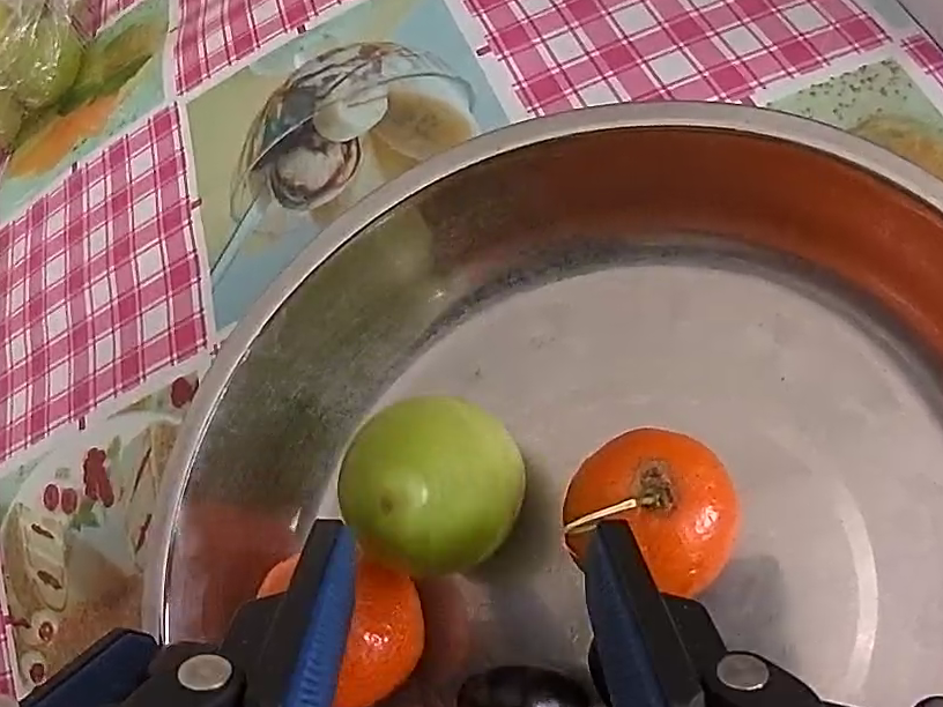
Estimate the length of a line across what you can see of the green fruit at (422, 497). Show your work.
Actual span: about 3.4 cm
Opposite edges: (385, 554), (481, 410)
Span in the image = sqrt((481 - 385)^2 + (554 - 410)^2) = 173 px
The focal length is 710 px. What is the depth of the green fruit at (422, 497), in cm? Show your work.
Depth = focal length * actual span / span in the image = 710 * 3.4 / 173 = 14.0 cm
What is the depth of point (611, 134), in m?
0.161
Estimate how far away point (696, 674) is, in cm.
7.5
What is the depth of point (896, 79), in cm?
17.4
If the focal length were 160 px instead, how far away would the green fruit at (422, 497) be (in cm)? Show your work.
Depth = focal length * actual span / span in the image = 160 * 3.4 / 173 = 3.1 cm
